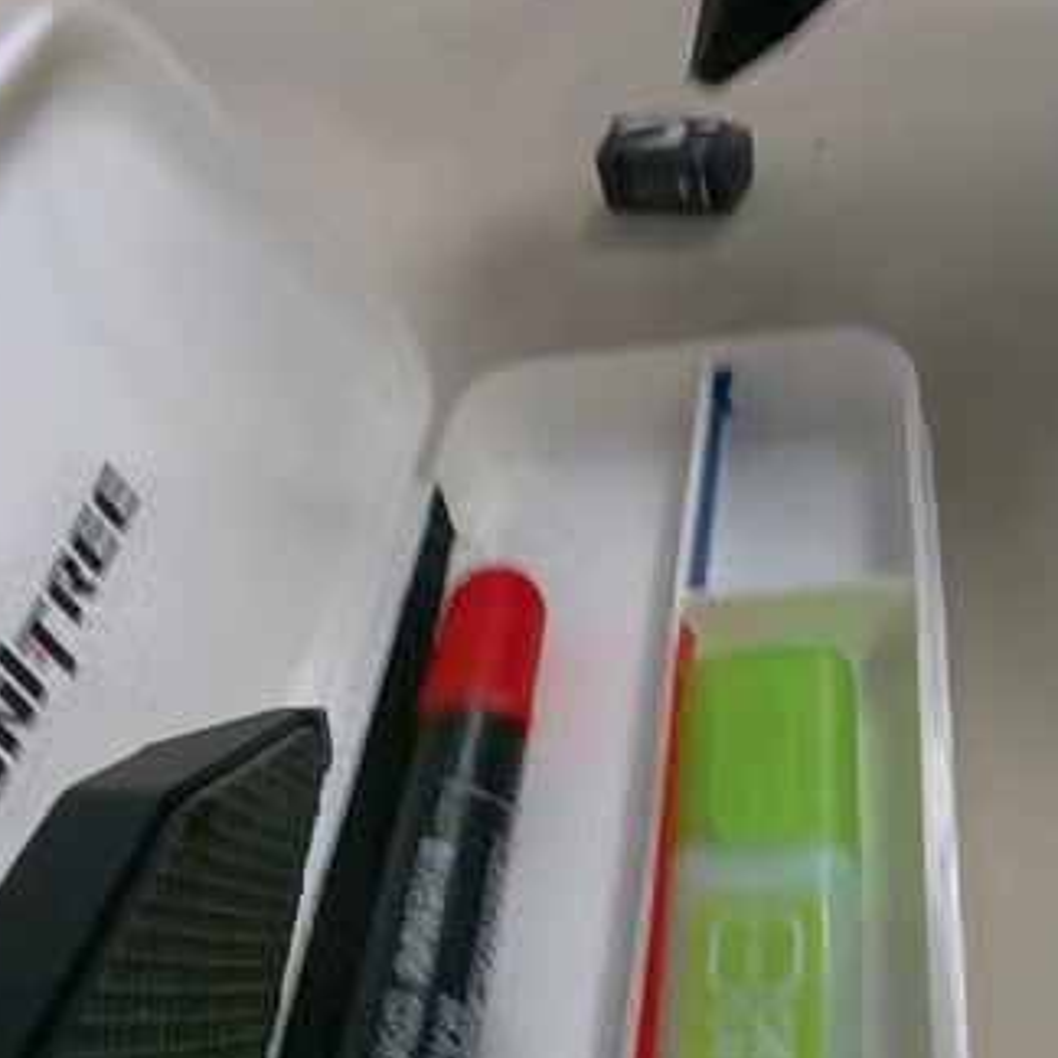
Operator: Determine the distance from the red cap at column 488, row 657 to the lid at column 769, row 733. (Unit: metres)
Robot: 0.044 metres
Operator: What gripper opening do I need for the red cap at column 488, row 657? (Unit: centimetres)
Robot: 1.5 centimetres
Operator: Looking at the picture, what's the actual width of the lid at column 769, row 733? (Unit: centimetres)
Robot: 2.5 centimetres
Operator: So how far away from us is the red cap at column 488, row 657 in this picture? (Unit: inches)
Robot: 7.6 inches
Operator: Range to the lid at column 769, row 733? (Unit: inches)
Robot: 7.2 inches
